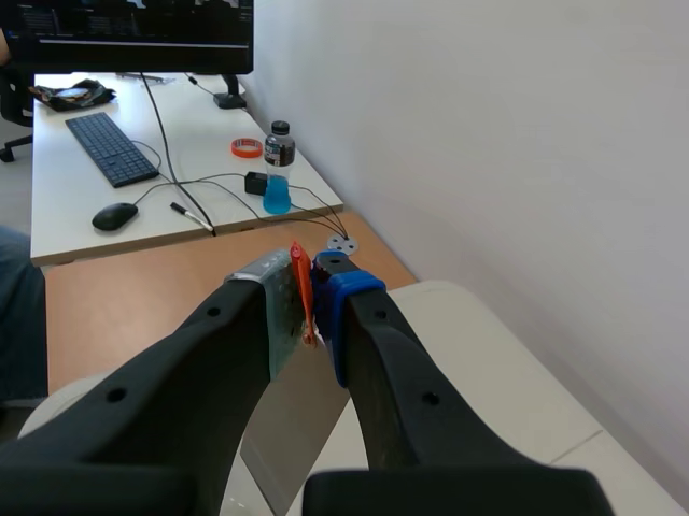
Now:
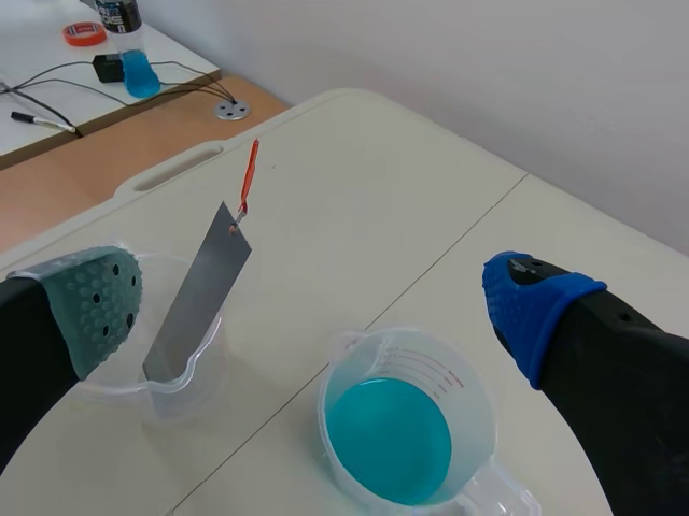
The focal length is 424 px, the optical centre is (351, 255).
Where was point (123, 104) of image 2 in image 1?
[255, 216]
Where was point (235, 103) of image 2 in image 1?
[346, 239]
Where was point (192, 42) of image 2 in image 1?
[327, 174]
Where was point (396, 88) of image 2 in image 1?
[493, 279]
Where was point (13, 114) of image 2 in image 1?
[172, 204]
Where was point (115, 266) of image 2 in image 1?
on the gripper
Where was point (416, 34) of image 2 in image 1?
[523, 244]
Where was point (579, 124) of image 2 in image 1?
[670, 383]
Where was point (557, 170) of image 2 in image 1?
[638, 415]
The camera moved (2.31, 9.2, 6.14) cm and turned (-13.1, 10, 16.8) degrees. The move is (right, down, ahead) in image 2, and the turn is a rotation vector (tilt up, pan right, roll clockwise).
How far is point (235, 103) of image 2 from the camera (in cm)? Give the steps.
In image 1: (346, 239)
Lens distortion: small
Corrected for the turn = (346, 239) rotated by (13.1, -10, -16.8) degrees = (251, 153)
Parallax in y = 153 - 103 = 50 px
Pixels from centre = 153 - 255 = -102 px
Depth = (focal length × move down - pixels from centre × move ahead) / parallax = (424 × 9.2 - (-102) × 6.14) / 50 = (3900.8 - (-626.28)) / 50 = 4527.08 / 50 = 90.5 cm
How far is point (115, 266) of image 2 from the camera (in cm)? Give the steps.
In image 1: it moves with the camera, so can't triangulate
Estimated depth ≈ 9.9 cm
